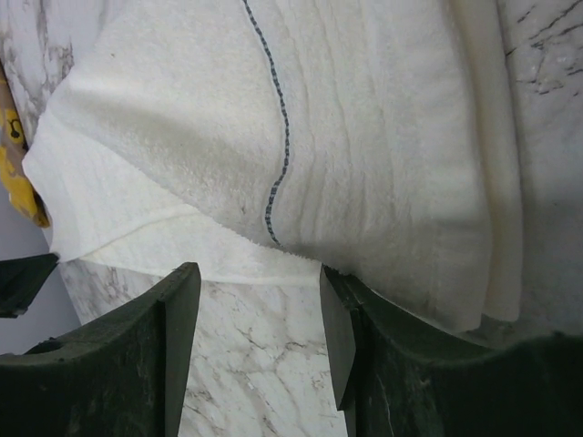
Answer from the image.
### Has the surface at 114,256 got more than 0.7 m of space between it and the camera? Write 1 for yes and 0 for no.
0

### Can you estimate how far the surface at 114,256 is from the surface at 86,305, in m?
0.326 m.

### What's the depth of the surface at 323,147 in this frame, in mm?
136 mm.

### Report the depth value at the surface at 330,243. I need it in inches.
5.5 in.

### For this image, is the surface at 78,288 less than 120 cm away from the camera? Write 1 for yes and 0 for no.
1

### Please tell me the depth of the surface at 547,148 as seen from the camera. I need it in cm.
9.5 cm.

